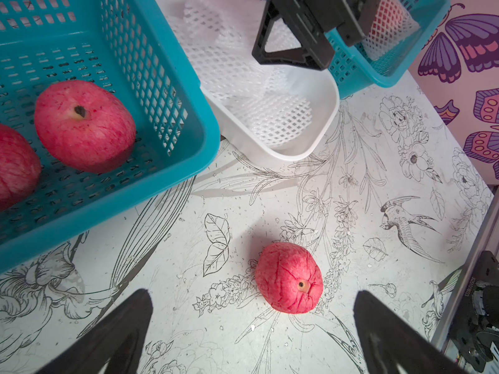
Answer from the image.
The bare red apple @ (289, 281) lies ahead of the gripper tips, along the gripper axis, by 8.0 centimeters.
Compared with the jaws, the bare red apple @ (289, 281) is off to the right.
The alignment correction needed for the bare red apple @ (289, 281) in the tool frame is 3.4 centimeters right and 8.5 centimeters down.
